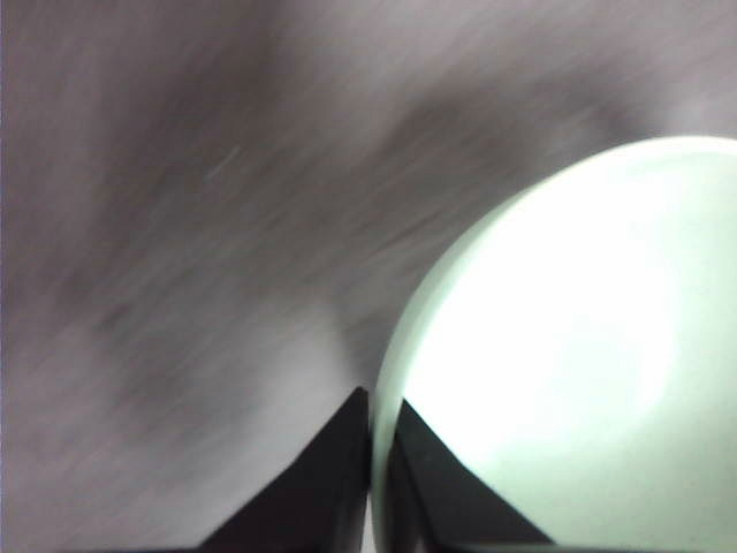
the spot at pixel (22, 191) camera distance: 13 centimetres
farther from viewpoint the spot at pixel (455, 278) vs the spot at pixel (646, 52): the spot at pixel (646, 52)
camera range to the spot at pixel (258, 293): 15 centimetres
